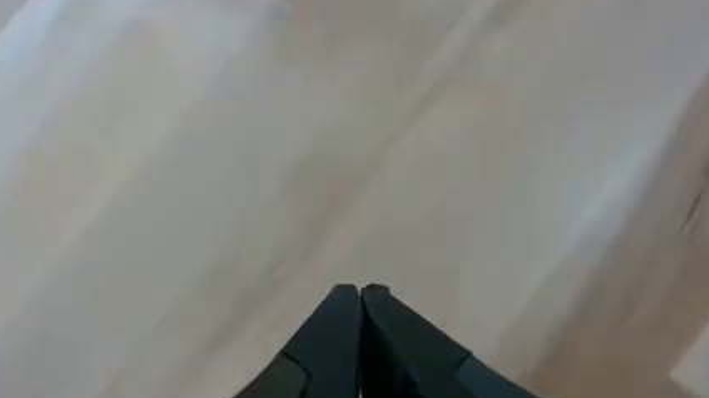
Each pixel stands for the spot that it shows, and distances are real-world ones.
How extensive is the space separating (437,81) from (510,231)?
0.186 ft

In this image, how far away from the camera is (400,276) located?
175 mm

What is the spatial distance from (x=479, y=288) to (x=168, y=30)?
146 millimetres

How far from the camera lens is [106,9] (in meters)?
0.207

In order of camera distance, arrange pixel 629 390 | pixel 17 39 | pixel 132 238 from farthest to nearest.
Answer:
pixel 17 39 → pixel 132 238 → pixel 629 390

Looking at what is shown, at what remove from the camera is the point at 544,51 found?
7.43 inches

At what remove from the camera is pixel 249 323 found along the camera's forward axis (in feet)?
0.576

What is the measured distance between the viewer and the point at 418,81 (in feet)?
0.623

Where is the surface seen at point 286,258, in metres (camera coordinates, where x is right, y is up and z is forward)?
(-0.023, -0.020, 0.179)

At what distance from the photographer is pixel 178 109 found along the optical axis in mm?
195

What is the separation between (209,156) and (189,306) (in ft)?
0.174

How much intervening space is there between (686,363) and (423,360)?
130 millimetres

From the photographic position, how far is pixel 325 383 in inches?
2.53

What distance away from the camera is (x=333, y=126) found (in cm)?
18.9

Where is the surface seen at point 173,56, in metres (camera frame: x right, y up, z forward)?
(-0.068, 0.053, 0.200)

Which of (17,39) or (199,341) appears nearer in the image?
(199,341)

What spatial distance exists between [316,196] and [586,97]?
0.094m

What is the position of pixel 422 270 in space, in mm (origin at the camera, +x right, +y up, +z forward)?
(21, -23, 175)

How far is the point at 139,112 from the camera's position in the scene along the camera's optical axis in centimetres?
19.6

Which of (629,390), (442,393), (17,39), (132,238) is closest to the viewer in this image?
(442,393)

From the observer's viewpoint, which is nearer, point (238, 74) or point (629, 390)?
point (629, 390)

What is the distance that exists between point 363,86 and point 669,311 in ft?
0.392
